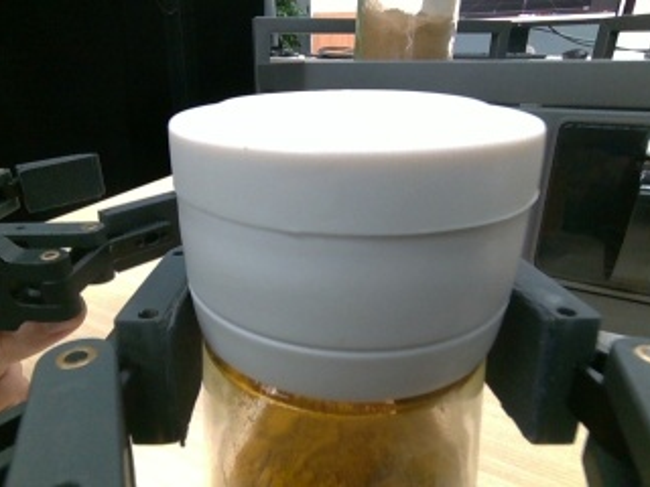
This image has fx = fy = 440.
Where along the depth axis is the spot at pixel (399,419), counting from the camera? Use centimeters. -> Roughly 7.2 cm
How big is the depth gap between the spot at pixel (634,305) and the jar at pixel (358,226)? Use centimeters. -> Roughly 14.9 cm
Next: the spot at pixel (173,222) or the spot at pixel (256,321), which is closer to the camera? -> The spot at pixel (256,321)
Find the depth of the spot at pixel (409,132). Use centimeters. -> Roughly 6.2 cm
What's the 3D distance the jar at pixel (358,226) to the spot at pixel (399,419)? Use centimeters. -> Roughly 3.5 cm
